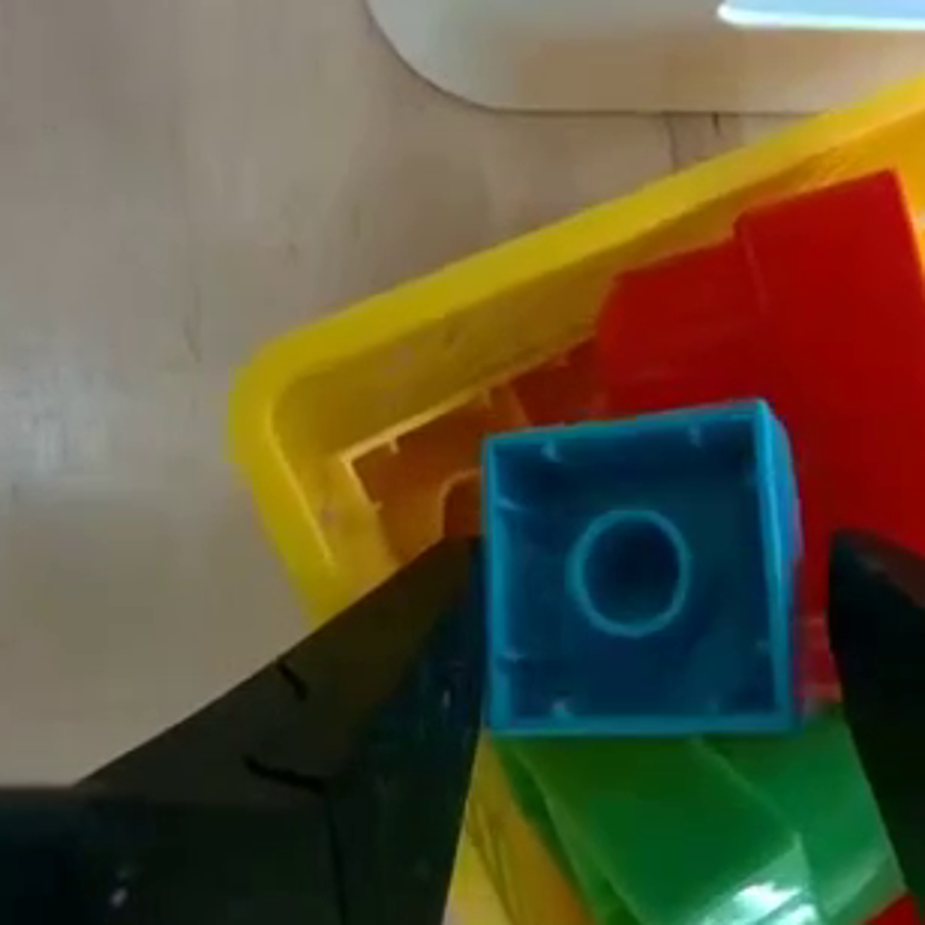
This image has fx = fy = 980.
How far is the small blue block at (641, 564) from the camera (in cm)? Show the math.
Actual span ≈ 3.1 cm
Endpoints: (639, 417), (644, 735)
Span in the image = √((644 - 639)² + (735 - 417)²) = 318 px
Distance = focal length · actual span / span in the image = 980 · 3.1 / 318 = 9.6 cm
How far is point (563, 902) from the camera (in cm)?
10.8
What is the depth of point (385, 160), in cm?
15.8
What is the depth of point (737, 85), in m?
0.154
